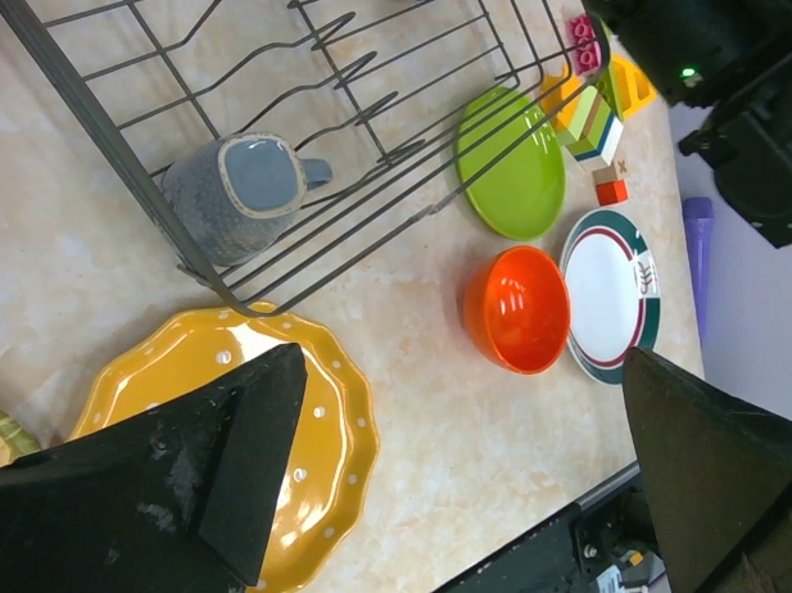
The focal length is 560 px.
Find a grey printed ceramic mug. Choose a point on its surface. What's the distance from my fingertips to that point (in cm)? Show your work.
Where the fingertips would meet: pixel (459, 362), depth ~ 14.9 cm
Grey printed ceramic mug: pixel (232, 188), depth ~ 26.4 cm
Ahead = object depth - fingertip depth = 26.4 - 14.9 = 11.5 cm
Right of the fingertips ~ -10.8 cm
Down from the fingertips ~ -6.8 cm
Straight-line distance = sqrt(ahead**2 + right**2 + down**2) = sqrt(11.5**2 + (-10.8)**2 + (-6.8)**2) = 17.2 cm
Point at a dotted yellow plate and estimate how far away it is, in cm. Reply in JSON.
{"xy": [207, 340], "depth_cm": 34.7}
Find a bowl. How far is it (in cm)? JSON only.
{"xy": [516, 308], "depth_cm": 51.3}
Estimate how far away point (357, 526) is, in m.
0.422
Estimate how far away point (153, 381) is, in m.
0.327
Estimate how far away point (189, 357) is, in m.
0.340
